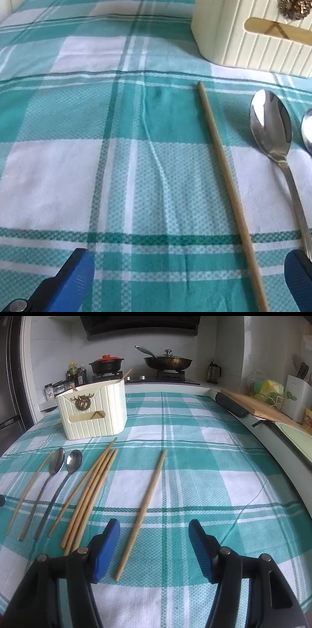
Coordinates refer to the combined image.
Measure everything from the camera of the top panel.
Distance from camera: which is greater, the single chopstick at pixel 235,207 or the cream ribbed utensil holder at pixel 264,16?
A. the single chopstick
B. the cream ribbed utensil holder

B

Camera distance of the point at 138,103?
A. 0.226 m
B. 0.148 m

A

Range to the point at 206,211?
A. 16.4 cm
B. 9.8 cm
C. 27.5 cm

A

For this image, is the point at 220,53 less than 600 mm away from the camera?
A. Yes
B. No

A

